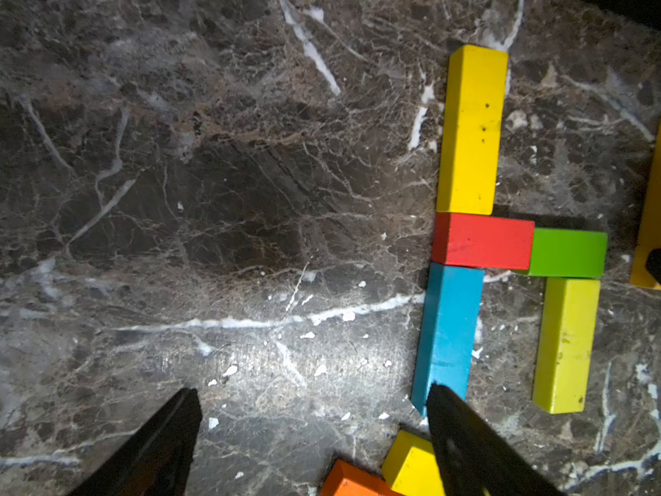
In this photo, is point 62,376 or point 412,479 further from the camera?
point 412,479

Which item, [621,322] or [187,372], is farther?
[621,322]

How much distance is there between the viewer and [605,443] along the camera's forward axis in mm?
242

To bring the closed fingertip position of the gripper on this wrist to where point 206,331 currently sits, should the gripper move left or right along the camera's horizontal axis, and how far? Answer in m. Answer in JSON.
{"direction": "left", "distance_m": 0.064}

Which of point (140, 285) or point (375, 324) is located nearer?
point (140, 285)

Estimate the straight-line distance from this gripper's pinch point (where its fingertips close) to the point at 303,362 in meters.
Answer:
0.079

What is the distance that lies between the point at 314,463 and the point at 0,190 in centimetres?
22.4

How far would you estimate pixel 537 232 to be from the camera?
7.38 inches

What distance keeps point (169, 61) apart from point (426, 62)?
0.485 ft

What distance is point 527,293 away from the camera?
20.9 centimetres

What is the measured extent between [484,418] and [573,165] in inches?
7.02

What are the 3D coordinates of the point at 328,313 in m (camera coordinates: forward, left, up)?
(0.173, 0.002, -0.037)

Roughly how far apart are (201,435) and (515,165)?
10.05 inches

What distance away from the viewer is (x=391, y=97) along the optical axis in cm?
16.9

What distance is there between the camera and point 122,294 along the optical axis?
0.142 metres

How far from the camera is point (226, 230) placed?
0.153m

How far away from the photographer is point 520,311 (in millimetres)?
209

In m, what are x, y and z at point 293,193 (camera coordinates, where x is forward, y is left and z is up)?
(0.160, 0.022, 0.030)

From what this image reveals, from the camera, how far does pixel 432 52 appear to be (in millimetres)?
173

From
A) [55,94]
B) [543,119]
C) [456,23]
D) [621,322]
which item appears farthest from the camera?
[621,322]

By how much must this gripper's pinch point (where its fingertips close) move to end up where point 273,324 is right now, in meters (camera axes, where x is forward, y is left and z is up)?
(0.069, 0.027, 0.006)

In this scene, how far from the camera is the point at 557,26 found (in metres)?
0.193

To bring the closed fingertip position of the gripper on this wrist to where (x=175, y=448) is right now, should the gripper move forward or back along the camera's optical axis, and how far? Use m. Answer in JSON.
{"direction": "back", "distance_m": 0.018}

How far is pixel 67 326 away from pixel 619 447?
40.1 centimetres

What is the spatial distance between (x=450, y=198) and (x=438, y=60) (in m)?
0.081

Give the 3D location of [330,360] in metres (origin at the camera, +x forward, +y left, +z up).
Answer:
(0.177, 0.001, -0.066)

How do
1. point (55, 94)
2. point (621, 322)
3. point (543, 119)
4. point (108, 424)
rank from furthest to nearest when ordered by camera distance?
point (621, 322) → point (543, 119) → point (108, 424) → point (55, 94)
